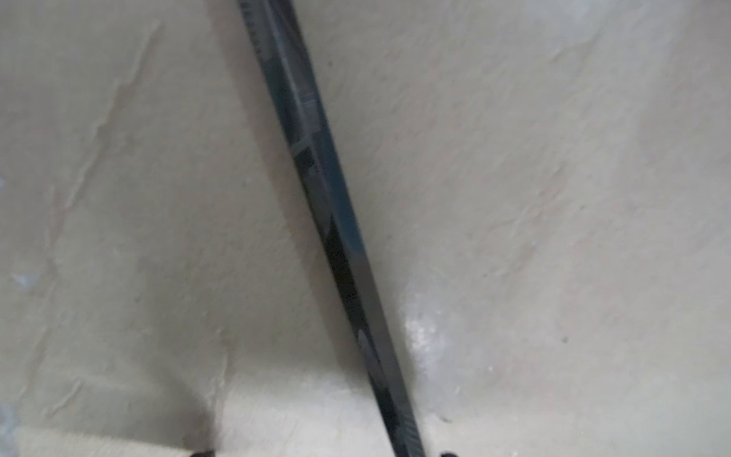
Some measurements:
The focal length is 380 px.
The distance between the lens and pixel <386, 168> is 3.1 inches.
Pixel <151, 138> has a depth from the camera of 2.7 inches.
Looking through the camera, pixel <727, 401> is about 5.1 inches away.
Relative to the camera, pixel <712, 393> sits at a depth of 5.0 inches.
